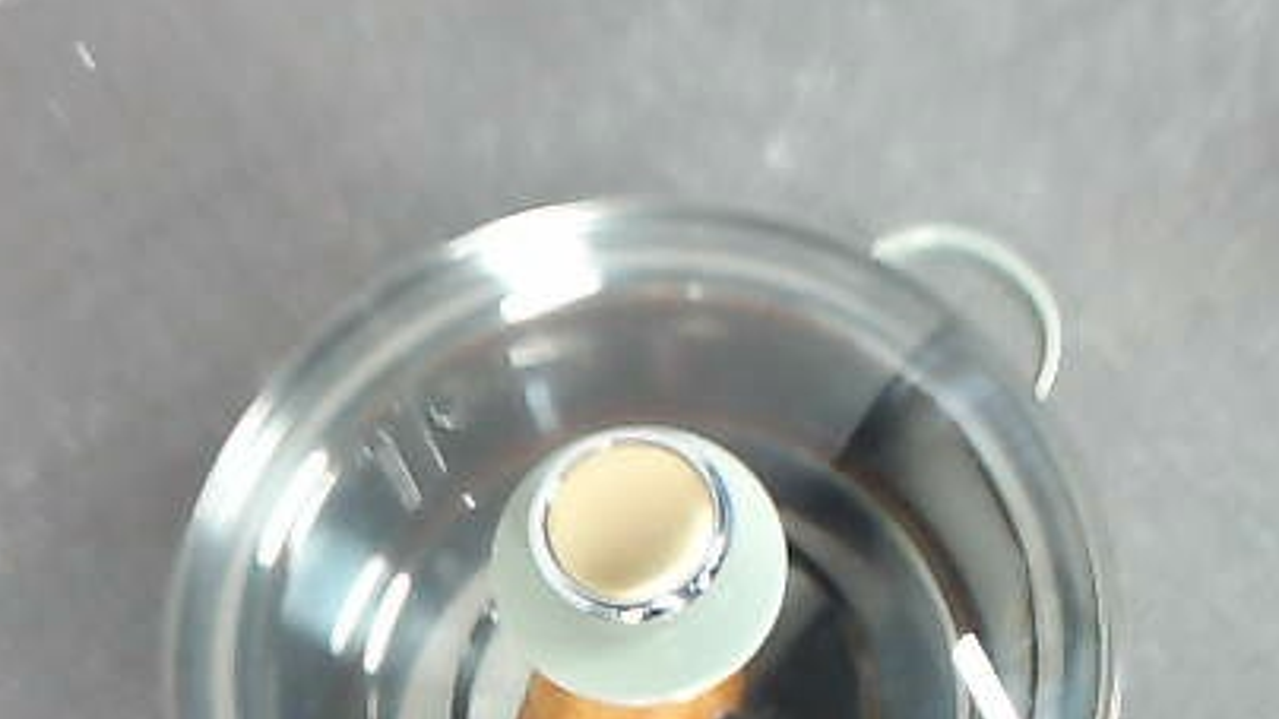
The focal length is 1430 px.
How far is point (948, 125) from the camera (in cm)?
59.2
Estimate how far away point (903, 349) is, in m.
0.417
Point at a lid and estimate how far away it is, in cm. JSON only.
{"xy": [900, 654], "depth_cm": 46.4}
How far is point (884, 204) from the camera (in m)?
0.578
